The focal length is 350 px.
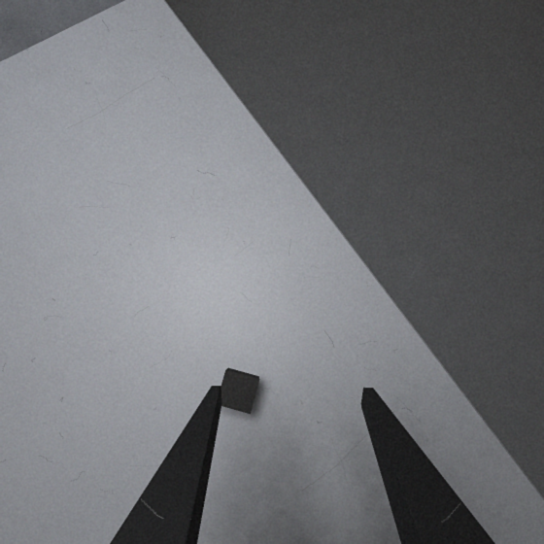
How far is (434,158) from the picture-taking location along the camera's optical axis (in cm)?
131.6

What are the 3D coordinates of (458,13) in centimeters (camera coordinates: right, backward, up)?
(77.8, -146.0, 108.2)

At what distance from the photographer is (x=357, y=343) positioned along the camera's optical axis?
306 millimetres

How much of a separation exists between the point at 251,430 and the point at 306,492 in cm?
6.4

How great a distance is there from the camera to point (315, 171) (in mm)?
1283

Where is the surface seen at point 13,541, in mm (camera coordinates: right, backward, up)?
(-196, -264, -204)

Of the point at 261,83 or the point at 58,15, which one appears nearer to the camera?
the point at 58,15

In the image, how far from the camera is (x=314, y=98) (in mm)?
1345

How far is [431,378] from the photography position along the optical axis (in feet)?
0.994

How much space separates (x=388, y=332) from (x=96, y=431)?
0.844ft

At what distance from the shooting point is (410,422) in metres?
0.295

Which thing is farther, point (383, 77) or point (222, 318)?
point (383, 77)

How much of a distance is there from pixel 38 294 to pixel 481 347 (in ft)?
4.211

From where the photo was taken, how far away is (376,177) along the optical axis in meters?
1.289

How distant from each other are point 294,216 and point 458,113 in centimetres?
137.2

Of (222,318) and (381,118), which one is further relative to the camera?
(381,118)

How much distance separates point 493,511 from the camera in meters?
0.283
